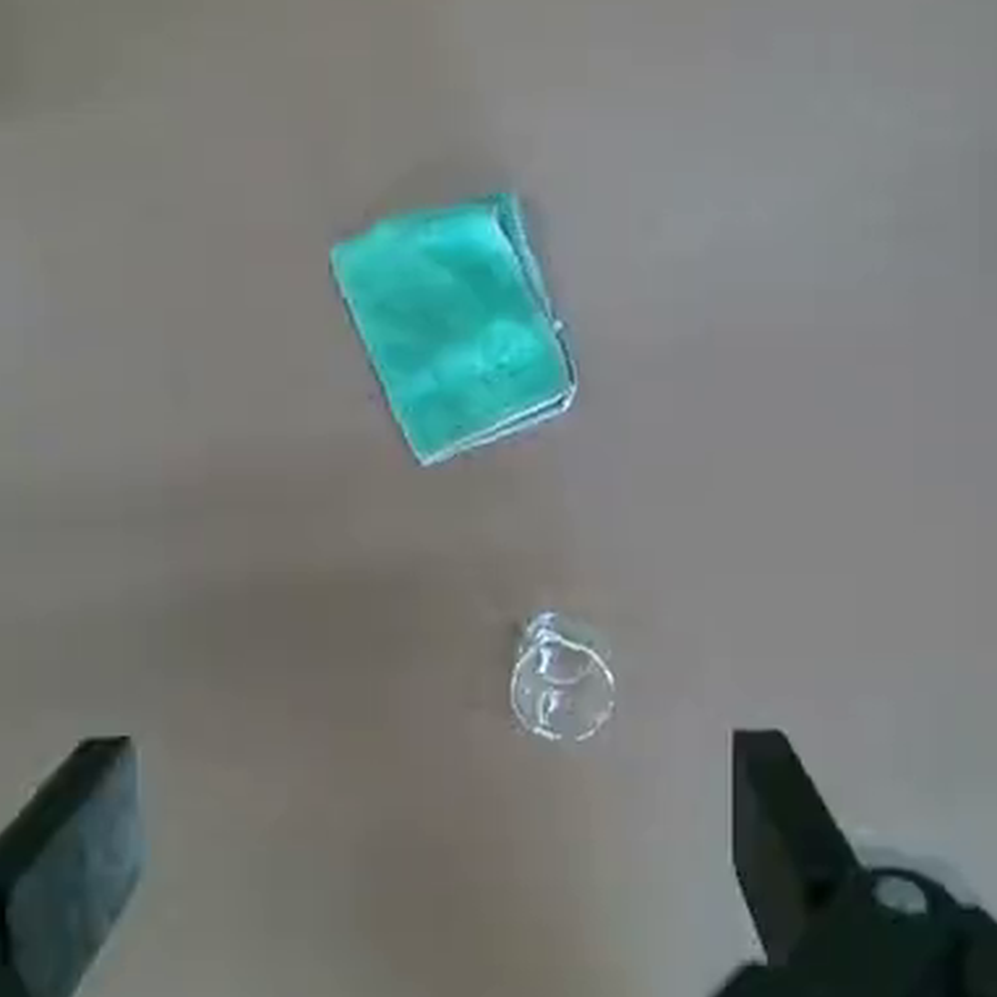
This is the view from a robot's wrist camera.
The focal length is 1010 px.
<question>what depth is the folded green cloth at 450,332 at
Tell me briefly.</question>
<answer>The estimated depth of the folded green cloth at 450,332 from the camera is 62.5 cm.</answer>
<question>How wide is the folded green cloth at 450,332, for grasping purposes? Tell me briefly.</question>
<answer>Side to side, the width of the folded green cloth at 450,332 is about 11.6 cm.</answer>
